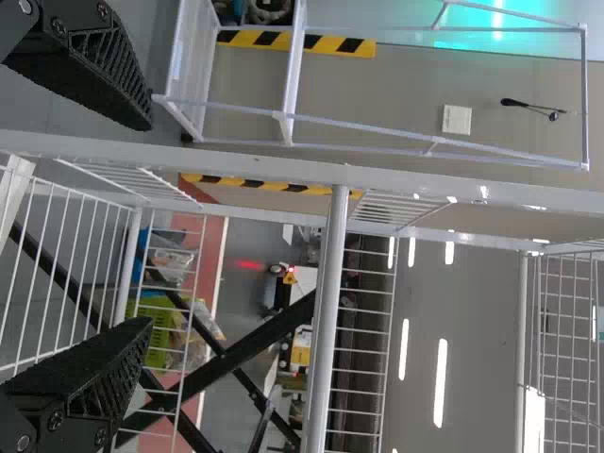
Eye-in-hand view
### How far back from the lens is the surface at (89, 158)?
About 270 millimetres.

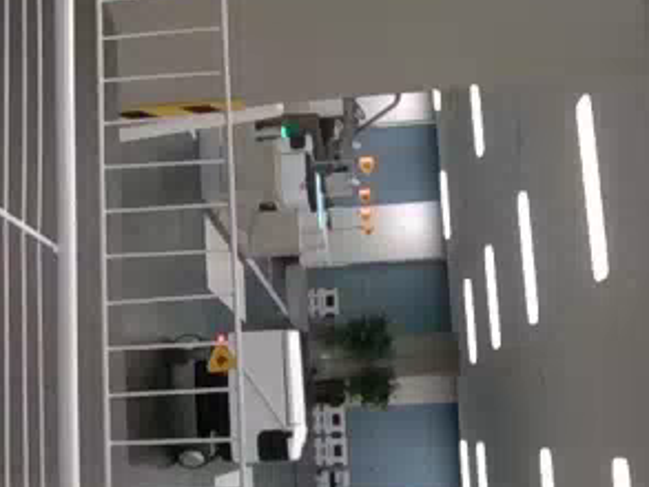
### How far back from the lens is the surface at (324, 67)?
About 2180 millimetres.

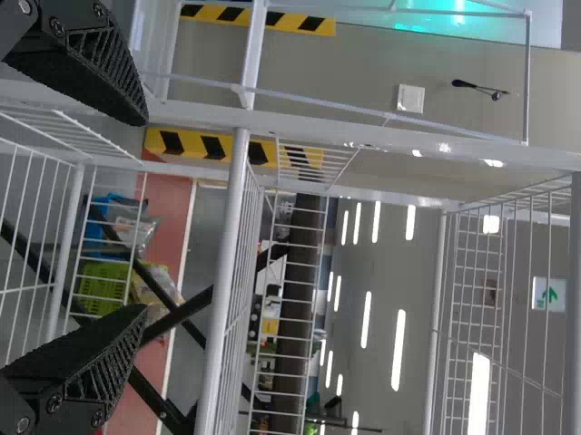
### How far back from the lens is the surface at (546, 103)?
About 1579 millimetres.

